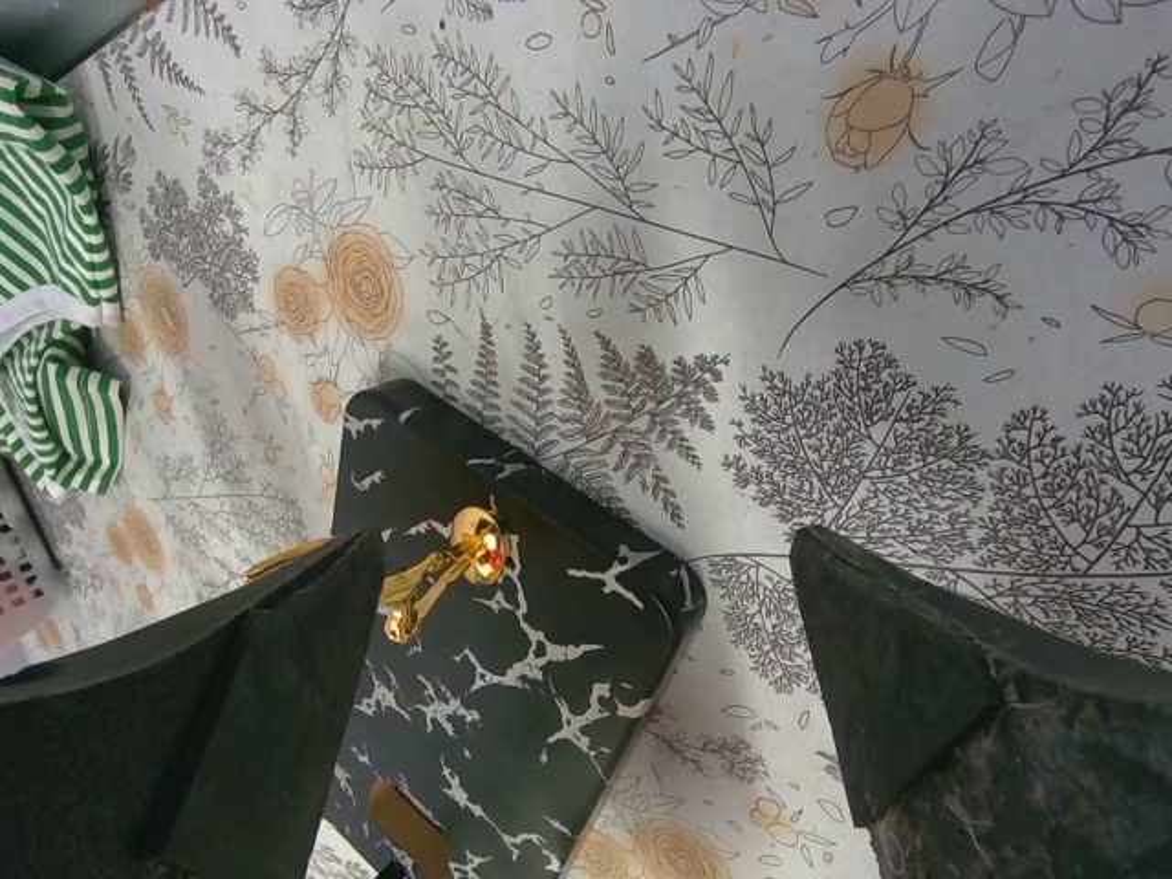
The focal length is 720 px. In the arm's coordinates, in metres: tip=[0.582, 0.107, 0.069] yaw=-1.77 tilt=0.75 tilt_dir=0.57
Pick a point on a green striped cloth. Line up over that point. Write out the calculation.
Green striped cloth: at (59, 282)
Going straight down, the gripper lands at: (712, 449)
Error right in the image: about -0.349 m
Error up in the image: about 0.023 m
Image right, in the arm's axes = (cos(yaw), sin(yaw)) = (cos(-1.77), sin(-1.77)) = (-0.198, -0.980)
Image up, in the arm's axes = (-sin(yaw), cos(yaw)) = (0.980, -0.198)
Move = error right * image right + error up * image up = -0.349 * (-0.198, -0.980) + 0.023 * (0.980, -0.198) = (0.092, 0.337) m
Target = tip + move = (0.582, 0.107) + (0.092, 0.337) = (0.674, 0.444) m
Distance to move = sqrt(0.092^2 + 0.337^2) = 0.349 m
Already lined up (within 0.02 m)? 0.349 >= 0.02, so no
